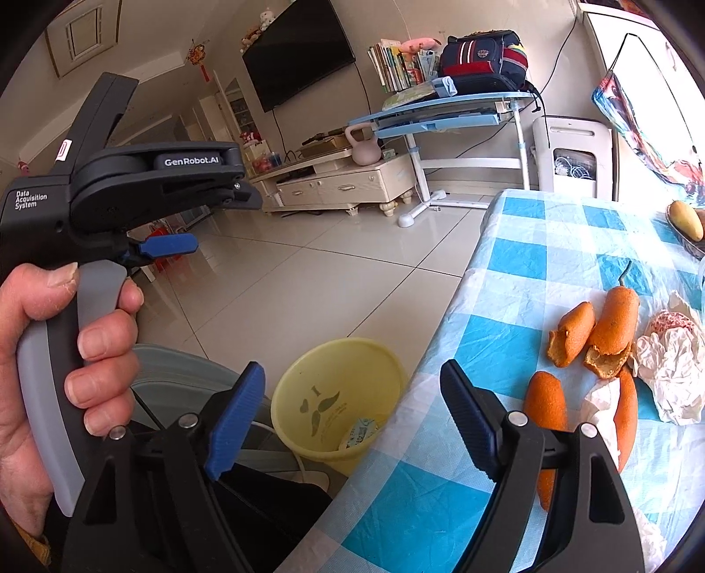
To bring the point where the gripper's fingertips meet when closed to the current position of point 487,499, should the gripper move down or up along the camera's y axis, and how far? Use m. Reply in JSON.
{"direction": "down", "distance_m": 0.059}

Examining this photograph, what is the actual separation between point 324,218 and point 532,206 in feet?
5.538

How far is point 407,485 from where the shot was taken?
108mm

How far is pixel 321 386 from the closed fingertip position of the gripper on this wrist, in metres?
0.396

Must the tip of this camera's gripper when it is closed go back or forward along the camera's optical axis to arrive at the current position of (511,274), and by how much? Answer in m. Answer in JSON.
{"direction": "forward", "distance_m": 0.070}

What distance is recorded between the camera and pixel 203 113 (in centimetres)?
285.2

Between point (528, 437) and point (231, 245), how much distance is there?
243.9 centimetres

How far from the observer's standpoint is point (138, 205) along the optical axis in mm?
87

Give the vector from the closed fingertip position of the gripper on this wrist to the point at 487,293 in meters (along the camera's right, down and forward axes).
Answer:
(0.103, -0.038, 0.063)

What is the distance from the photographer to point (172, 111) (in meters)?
3.062

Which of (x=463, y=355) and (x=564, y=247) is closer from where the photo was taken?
(x=463, y=355)

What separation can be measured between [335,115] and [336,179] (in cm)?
60.4

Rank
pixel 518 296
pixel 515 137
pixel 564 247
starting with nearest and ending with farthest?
pixel 518 296
pixel 564 247
pixel 515 137

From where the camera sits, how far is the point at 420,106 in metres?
0.767

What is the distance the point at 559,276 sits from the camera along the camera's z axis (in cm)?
17.8

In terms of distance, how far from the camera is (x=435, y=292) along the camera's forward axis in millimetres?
866

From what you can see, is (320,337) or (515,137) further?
(515,137)

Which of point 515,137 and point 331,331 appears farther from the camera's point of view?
point 515,137

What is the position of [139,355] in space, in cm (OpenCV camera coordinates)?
(-46.2, 12.9, 44.5)

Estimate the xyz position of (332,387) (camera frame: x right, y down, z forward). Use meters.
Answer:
(-0.039, 0.180, 0.513)

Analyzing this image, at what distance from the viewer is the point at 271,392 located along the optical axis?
0.738m

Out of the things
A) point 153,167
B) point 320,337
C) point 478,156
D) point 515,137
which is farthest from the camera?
point 478,156

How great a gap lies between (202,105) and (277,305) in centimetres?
375.9

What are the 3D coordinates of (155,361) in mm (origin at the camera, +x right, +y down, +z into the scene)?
(-433, 145, 469)

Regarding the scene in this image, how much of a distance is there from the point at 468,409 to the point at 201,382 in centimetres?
47.9

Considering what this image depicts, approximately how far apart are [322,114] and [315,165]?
49.4 centimetres

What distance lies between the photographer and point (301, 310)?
40.97 inches
